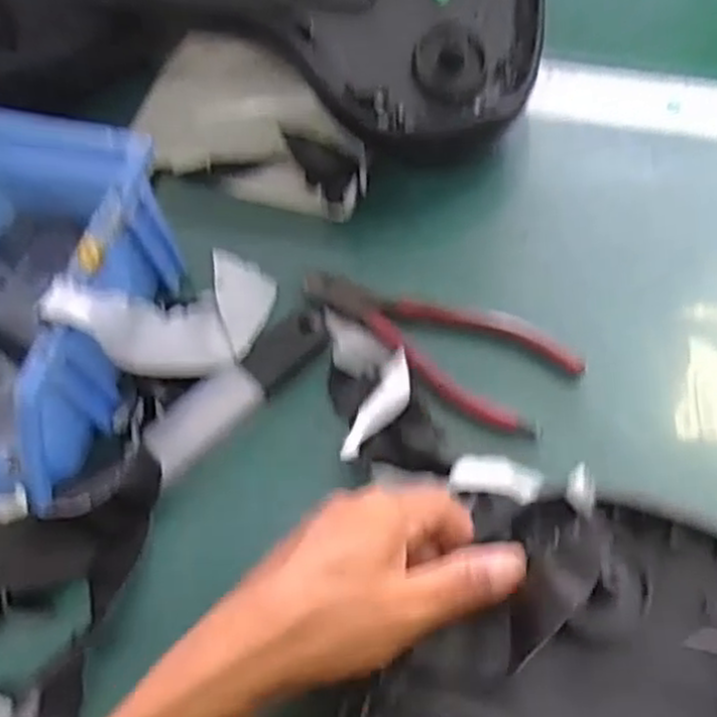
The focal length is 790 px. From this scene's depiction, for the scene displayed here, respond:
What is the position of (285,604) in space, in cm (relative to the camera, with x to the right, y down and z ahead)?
(-2.4, 8.6, 27.8)

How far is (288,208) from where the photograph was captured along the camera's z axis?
48.0 centimetres

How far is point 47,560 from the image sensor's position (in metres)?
0.382

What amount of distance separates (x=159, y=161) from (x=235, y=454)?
0.199 m

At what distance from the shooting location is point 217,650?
0.269 m

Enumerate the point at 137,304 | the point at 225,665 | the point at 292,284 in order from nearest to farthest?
the point at 225,665 < the point at 137,304 < the point at 292,284

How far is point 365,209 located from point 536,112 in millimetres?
126

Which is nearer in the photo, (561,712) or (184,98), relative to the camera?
(561,712)

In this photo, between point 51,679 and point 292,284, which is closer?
point 51,679

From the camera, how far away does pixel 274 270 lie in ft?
1.497

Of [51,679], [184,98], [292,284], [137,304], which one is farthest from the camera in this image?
[184,98]

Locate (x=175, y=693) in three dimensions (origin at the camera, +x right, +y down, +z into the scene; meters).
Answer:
(-0.058, 0.108, 0.262)

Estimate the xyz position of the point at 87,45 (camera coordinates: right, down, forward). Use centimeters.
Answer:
(-14.6, -17.1, 46.3)

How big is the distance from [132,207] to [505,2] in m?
0.243

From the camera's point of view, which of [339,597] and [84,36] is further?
[84,36]

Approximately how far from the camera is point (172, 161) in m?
0.501

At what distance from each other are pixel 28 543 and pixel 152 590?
0.059 metres

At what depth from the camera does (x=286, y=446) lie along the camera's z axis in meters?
0.404

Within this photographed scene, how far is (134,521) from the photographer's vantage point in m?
0.389

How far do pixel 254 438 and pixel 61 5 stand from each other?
0.293m

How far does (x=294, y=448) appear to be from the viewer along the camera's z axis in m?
0.403

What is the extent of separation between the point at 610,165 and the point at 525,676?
0.308 metres

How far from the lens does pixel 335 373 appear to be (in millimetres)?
416
